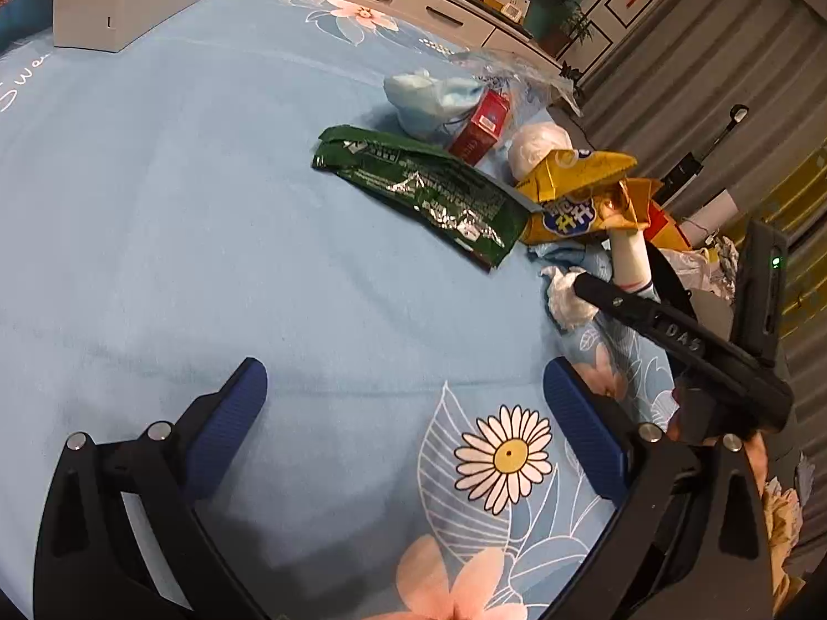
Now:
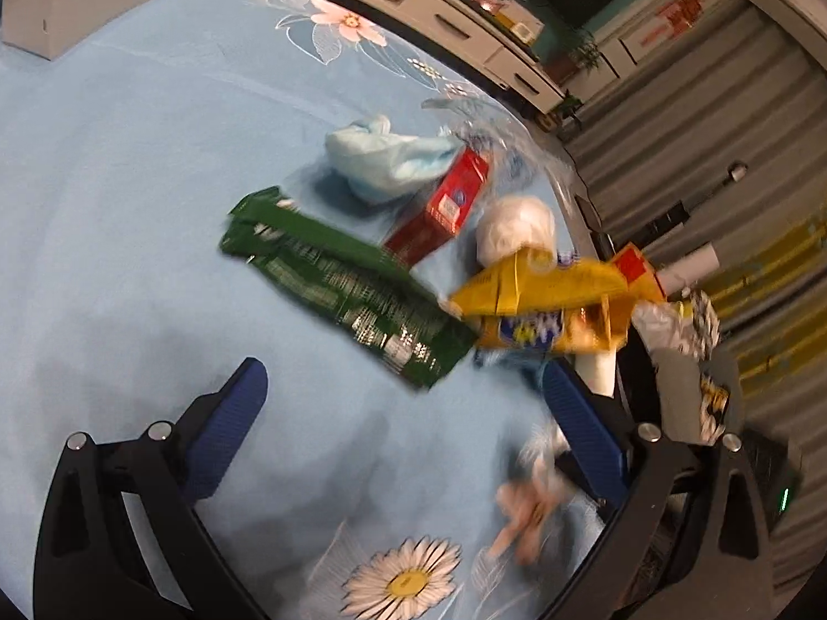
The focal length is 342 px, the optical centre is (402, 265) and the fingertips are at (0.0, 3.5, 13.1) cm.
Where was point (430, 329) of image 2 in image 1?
[490, 212]
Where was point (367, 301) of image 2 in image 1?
[438, 193]
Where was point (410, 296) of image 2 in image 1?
[471, 186]
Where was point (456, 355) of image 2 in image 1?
[514, 234]
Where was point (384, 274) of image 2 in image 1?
[450, 167]
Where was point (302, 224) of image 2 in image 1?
[380, 137]
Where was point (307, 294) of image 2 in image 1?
[390, 191]
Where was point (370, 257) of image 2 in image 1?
[438, 154]
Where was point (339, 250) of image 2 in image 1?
[413, 151]
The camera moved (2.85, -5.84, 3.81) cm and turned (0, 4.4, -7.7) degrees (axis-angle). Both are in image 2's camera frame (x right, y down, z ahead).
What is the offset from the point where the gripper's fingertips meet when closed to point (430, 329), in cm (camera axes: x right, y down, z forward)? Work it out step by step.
Match in image 1: (490, 212)
Lens distortion: small
Without the rotation = (490, 212) rotated by (0, -4.4, 7.7) degrees = (469, 223)
Disparity in y = 223 - 329 = -106 px
Pixels from centre = 223 - 265 = -42 px
Depth = (focal length · move down - pixels from centre · move ahead) / disparity = (342 · (-5.84) - (-42) · 3.81) / (-106) = (-1997.28 - (-160.02)) / (-106) = -1837.26 / (-106) = 17.3 cm
Right of the camera = (x - centre x) · depth / focal length = (430 - 402) · 17.3 / 342 = 1.4 cm
Down from the camera = (y - centre y) · depth / focal length = (329 - 265) · 17.3 / 342 = 3.2 cm
Offset = (right, down, depth) - fingertips = (1.4, 3.2, 17.3) - (0.0, 3.5, 13.1) = (1.4, -0.3, 4.2) cm
Between the fingers? no
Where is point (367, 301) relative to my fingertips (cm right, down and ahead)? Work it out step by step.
Match in image 1: (438, 193)
Lens distortion: small
Without the rotation = (438, 193) rotated by (0, -4.4, 7.7) degrees = (421, 197)
Disparity in y = 197 - 301 = -104 px
Pixels from centre = 197 - 265 = -68 px
Depth = (focal length · move down - pixels from centre · move ahead) / disparity = (342 · (-5.84) - (-68) · 3.81) / (-104) = (-1997.28 - (-259.08)) / (-104) = -1738.2 / (-104) = 16.7 cm
Right of the camera = (x - centre x) · depth / focal length = (367 - 402) · 16.7 / 342 = -1.7 cm
Down from the camera = (y - centre y) · depth / focal length = (301 - 265) · 16.7 / 342 = 1.8 cm
Offset = (right, down, depth) - fingertips = (-1.7, 1.8, 16.7) - (0.0, 3.5, 13.1) = (-1.7, -1.7, 3.6) cm
Between the fingers? no
